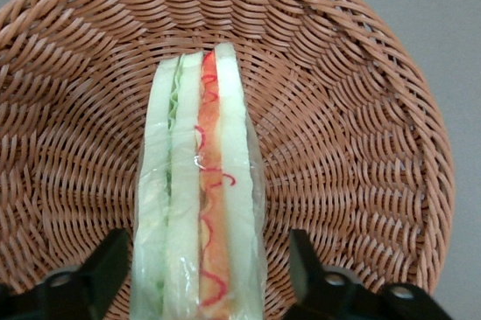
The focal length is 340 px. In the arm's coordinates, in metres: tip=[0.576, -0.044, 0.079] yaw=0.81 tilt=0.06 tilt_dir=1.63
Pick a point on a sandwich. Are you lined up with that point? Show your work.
Sandwich: at (202, 198)
Where the gripper would land: (211, 240)
Offset right in the image ≈ -0.002 m
Offset up in the image ≈ 0.028 m
Image right, in the arm's axes = (cos(yaw), sin(yaw)) = (cos(0.81), sin(0.81)) = (0.689, 0.724)
Image up, in the arm's axes = (-sin(yaw), cos(yaw)) = (-0.724, 0.689)
Move = offset right × image right + offset up × image up = -0.002 × (0.689, 0.724) + 0.028 × (-0.724, 0.689) = (-0.022, 0.018) m
New position = tip + move = (0.576, -0.044) + (-0.022, 0.018) = (0.554, -0.026) m
Length of the move = √((-0.022)² + 0.018²) = 0.028 m
Lined up (within 0.02 m)? 0.028 ≥ 0.02, so no
